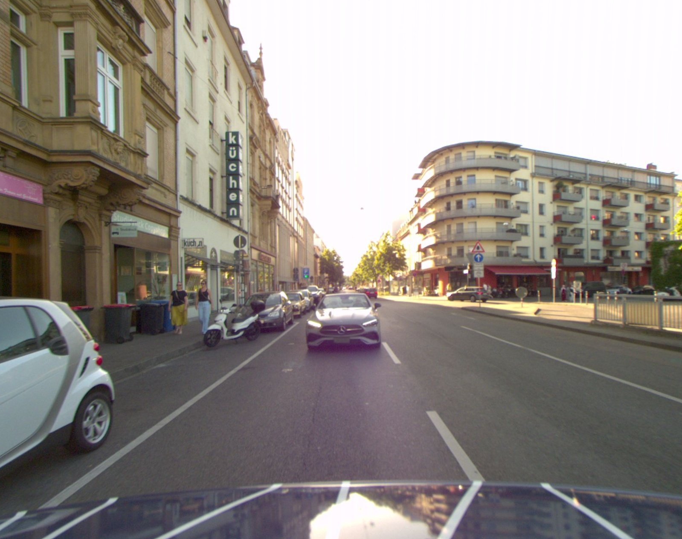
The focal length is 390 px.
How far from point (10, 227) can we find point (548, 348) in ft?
41.2

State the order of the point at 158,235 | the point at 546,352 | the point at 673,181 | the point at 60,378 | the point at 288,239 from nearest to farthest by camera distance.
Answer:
the point at 60,378, the point at 546,352, the point at 158,235, the point at 288,239, the point at 673,181

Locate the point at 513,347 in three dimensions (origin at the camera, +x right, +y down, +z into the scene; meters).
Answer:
(4.57, 2.07, 10.07)

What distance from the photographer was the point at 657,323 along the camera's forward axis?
10483 mm

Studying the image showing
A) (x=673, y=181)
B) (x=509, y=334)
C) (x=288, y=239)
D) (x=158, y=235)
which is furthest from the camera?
(x=673, y=181)

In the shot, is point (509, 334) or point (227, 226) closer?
point (509, 334)

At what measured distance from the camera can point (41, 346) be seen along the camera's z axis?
342 centimetres

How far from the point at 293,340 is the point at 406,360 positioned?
16.1ft

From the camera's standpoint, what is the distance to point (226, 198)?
73.1 ft

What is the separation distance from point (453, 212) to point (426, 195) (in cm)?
1229

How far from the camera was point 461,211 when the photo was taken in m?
45.3

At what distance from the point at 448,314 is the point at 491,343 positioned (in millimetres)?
10594

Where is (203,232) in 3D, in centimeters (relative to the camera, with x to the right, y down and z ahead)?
(-649, -174, 1861)

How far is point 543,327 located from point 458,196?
34.5m

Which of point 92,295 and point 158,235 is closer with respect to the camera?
point 92,295

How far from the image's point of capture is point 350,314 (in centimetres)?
1044

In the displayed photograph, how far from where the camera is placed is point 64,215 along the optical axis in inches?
376

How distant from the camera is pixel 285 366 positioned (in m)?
8.33

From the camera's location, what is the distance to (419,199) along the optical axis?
63.0 metres

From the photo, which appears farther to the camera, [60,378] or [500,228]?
[500,228]

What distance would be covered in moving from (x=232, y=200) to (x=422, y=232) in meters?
43.0

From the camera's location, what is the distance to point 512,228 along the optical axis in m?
45.5

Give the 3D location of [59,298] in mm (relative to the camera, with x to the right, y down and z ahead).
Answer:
(-6650, 698, 9267)
